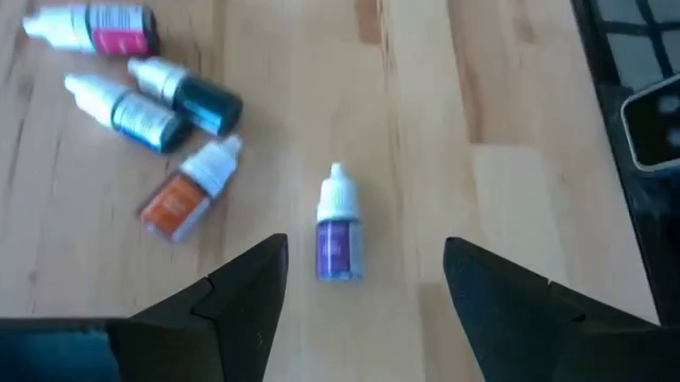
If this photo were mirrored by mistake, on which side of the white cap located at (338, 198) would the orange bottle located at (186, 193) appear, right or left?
Right.
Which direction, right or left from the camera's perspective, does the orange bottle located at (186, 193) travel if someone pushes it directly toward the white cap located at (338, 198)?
Right.
